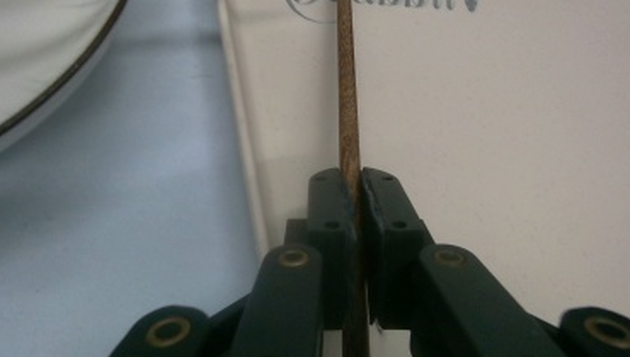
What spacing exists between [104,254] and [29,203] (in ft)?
0.080

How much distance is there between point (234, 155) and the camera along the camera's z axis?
121 mm

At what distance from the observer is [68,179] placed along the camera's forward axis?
0.105 m

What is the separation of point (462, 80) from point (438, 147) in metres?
0.037

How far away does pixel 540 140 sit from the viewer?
16.1 cm

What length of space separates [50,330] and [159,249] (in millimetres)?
31

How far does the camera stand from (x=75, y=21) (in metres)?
0.105

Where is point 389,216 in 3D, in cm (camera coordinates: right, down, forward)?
(1.6, 0.8, 8.0)

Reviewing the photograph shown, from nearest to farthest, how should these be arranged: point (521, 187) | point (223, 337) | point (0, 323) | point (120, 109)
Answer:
1. point (223, 337)
2. point (0, 323)
3. point (120, 109)
4. point (521, 187)

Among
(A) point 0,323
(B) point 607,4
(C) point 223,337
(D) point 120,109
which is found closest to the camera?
(C) point 223,337

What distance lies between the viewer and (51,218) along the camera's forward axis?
0.100m

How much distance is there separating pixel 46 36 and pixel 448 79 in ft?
0.471

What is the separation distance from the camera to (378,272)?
0.079 metres

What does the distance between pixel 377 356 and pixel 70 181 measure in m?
0.097

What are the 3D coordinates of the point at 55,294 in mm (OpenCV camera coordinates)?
(-67, 30, 95)

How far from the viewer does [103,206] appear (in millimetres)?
105

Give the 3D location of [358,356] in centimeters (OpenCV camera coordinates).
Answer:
(1.0, 4.0, 8.2)

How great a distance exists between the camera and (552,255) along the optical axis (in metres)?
0.143

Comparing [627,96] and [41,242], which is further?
[627,96]

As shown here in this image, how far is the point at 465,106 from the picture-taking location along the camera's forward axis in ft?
0.507

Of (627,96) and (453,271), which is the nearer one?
(453,271)

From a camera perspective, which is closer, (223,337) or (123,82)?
(223,337)

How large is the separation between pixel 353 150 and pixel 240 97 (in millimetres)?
43
